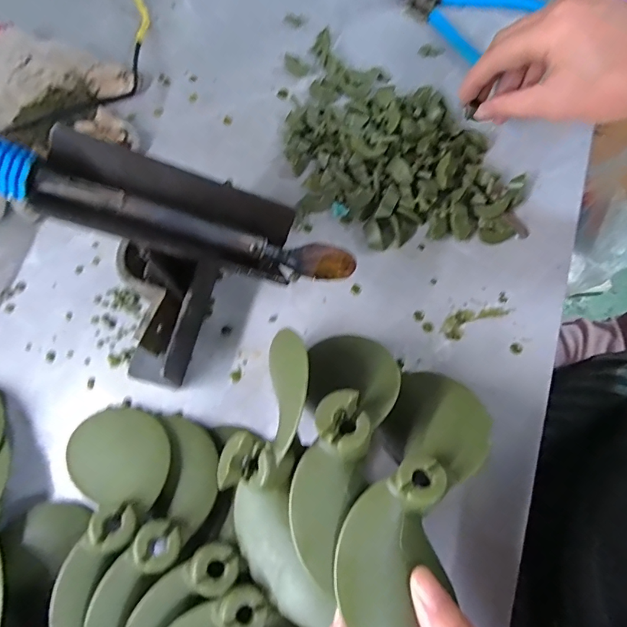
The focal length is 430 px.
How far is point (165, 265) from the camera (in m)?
0.202
